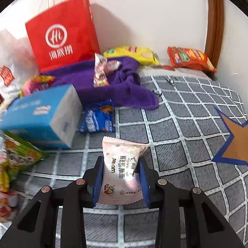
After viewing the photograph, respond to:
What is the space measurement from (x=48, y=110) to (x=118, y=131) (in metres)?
0.097

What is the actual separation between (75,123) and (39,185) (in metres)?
0.107

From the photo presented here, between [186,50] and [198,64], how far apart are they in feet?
0.248

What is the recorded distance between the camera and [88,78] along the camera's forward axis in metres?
0.286

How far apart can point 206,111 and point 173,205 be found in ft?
0.629

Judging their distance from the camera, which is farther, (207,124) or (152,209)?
(207,124)

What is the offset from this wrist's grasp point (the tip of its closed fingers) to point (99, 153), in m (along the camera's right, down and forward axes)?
(-0.029, -0.007, 0.015)

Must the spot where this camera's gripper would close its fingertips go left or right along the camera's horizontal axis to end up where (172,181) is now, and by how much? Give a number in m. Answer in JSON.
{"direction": "right", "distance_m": 0.055}

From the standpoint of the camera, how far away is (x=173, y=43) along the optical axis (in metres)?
0.363

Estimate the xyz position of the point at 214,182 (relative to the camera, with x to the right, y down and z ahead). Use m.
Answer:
(0.107, 0.066, 0.095)

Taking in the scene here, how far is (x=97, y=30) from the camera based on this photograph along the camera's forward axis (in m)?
0.329

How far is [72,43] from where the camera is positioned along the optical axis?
0.916 ft

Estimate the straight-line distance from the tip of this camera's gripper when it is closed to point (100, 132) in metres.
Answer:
0.059

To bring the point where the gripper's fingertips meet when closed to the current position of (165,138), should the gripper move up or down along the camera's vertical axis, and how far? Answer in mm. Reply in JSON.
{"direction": "up", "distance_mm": 25}

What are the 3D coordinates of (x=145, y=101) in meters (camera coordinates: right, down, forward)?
(0.035, -0.037, 0.189)

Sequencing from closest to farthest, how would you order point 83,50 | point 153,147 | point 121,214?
point 121,214, point 153,147, point 83,50

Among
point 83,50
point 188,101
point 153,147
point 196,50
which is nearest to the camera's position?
point 153,147

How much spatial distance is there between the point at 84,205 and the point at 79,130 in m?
0.119

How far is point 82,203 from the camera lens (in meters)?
0.059

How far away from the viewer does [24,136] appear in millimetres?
123

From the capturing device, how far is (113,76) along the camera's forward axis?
269 mm

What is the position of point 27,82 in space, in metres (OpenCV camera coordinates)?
(-0.232, -0.103, 0.199)

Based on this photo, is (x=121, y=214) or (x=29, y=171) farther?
(x=29, y=171)

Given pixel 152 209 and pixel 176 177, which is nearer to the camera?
pixel 152 209

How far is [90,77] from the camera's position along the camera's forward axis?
0.947 feet

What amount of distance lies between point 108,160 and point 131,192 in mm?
36

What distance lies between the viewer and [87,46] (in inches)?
11.49
